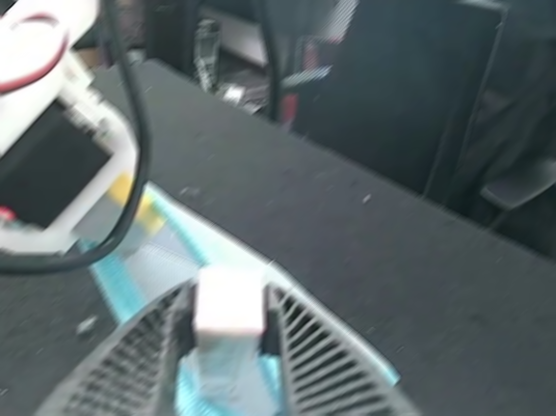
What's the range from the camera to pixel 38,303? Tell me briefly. 31.3 centimetres or so.
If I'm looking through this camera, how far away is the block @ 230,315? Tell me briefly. Around 12.0 centimetres.
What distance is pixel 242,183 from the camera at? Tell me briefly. Roughly 46.0 centimetres from the viewpoint.
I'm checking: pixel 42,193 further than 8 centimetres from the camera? yep
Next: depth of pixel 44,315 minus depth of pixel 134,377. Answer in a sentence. It's 21.5 centimetres farther away.
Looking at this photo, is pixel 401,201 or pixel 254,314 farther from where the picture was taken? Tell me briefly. Pixel 401,201, by depth.
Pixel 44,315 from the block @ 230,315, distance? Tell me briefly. 23.8 centimetres
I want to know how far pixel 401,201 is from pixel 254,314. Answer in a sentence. They're about 37.6 centimetres apart.
